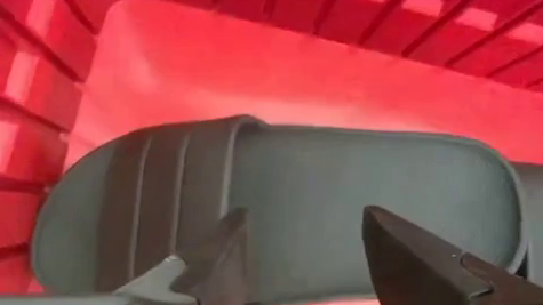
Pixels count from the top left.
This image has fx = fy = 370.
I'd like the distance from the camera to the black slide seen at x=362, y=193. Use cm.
17.2
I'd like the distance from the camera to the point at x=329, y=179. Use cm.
17.4
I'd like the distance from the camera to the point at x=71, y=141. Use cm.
20.0
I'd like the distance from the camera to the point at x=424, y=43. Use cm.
23.4
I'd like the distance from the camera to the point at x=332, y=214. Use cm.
17.1
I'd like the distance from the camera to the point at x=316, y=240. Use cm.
16.9
